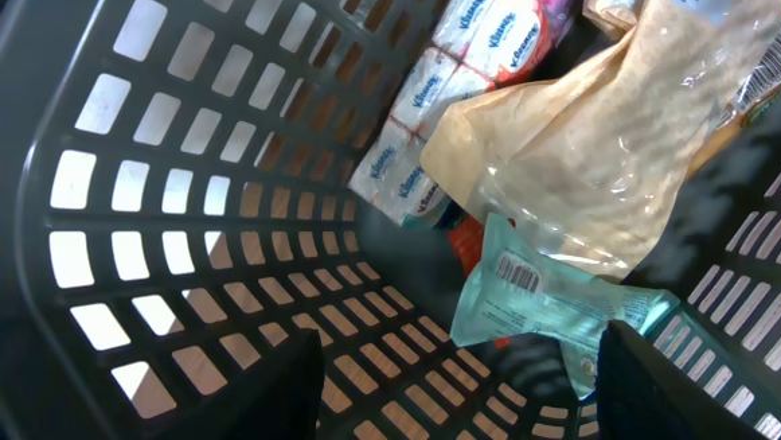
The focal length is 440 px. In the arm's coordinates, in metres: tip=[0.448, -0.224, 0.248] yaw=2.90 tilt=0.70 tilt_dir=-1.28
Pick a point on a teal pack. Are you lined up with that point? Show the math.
Teal pack: at (530, 294)
Spot straight below the gripper: (537, 301)
Error right in the image ~ -0.003 m
Error up in the image ~ 0.003 m
Image right, in the arm's axes = (cos(yaw), sin(yaw)) = (cos(2.90), sin(2.90)) = (-0.971, 0.239)
Image up, in the arm's axes = (-sin(yaw), cos(yaw)) = (-0.239, -0.971)
Move = error right * image right + error up * image up = -0.003 * (-0.971, 0.239) + 0.003 * (-0.239, -0.971) = (0.002, -0.004) m
Goal = tip + move = (0.448, -0.224) + (0.002, -0.004) = (0.450, -0.228) m
Length of the move = sqrt(0.002**2 + (-0.004)**2) = 0.004 m
Lined up (within 0.02 m)? 0.004 < 0.02, so yes
